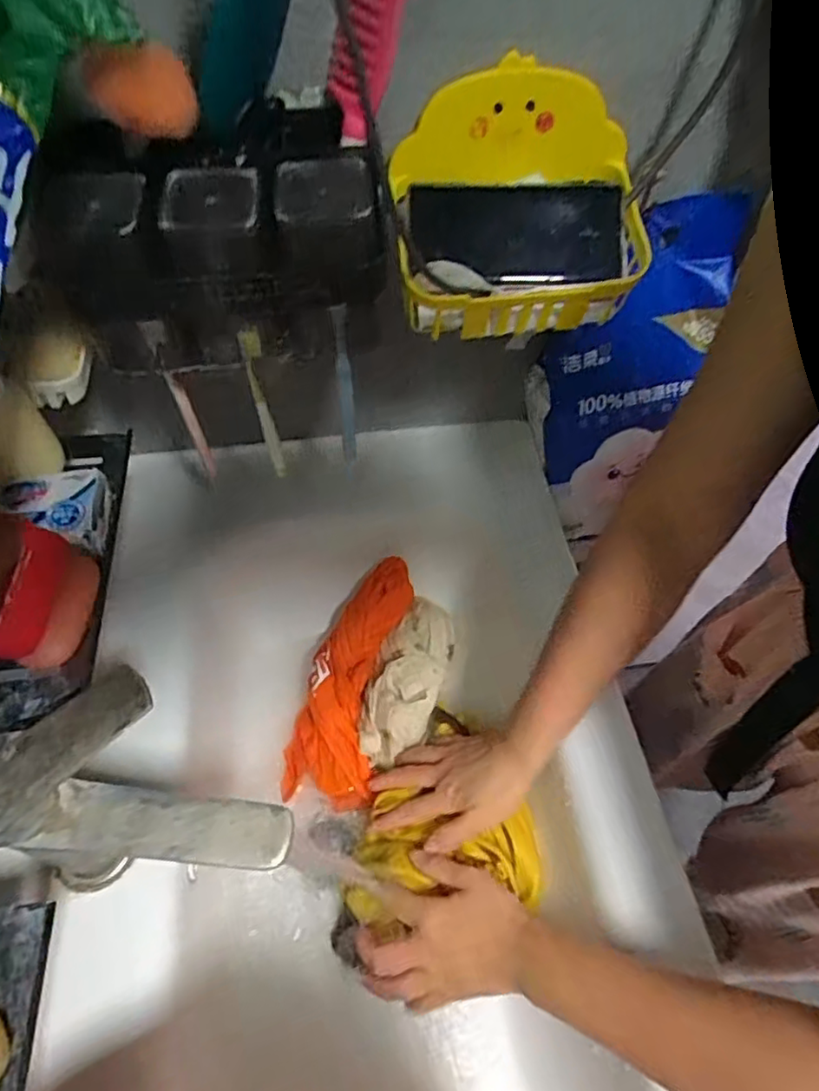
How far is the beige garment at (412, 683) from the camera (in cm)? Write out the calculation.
Endpoints: (433, 602), (375, 770)
Physical size ≈ 18.4 cm
Size in pixels = √((433 - 375)² + (770 - 602)²) = 178 px
Focal length ≈ 620 px
Depth = focal length × physical size / size in pixels = 620 × 18.4 / 178 = 64.1 cm
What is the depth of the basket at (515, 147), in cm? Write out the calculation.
Endpoints: (517, 50), (517, 336)
Physical size ≈ 21.9 cm
Size in pixels = 336 - 50 = 286 px
Depth = focal length × physical size / size in pixels = 620 × 21.9 / 286 = 47.5 cm
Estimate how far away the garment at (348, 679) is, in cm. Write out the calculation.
Endpoints: (395, 555), (338, 810)
Physical size ≈ 26.9 cm
Size in pixels = √((395 - 338)² + (810 - 555)²) = 261 px
Depth = focal length × physical size / size in pixels = 620 × 26.9 / 261 = 63.9 cm
